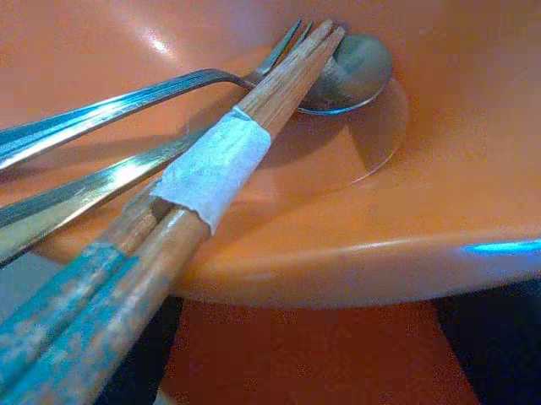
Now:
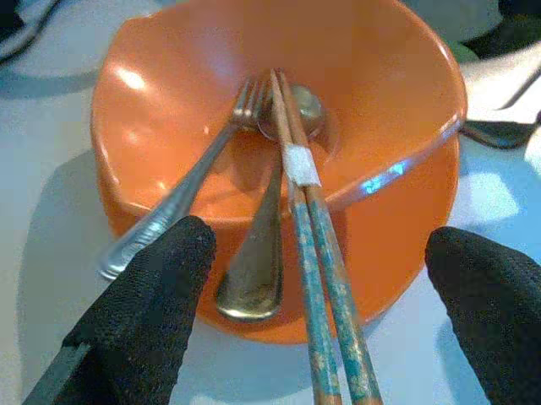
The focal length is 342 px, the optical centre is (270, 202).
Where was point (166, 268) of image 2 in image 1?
on the gripper
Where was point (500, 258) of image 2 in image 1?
on the gripper
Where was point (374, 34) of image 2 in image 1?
out of view
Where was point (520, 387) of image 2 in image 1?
on the gripper
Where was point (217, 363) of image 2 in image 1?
out of view
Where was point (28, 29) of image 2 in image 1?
out of view
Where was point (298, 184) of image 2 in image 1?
moved
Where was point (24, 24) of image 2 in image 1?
out of view
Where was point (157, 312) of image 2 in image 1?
on the gripper
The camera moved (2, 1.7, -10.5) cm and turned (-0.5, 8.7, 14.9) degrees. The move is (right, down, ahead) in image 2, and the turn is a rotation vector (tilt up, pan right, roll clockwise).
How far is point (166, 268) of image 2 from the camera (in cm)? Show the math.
In image 1: it moves with the camera, so can't triangulate
Depth by eye ≈ 7.3 cm
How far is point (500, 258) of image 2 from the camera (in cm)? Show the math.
In image 1: it moves with the camera, so can't triangulate
Depth by eye ≈ 7.3 cm
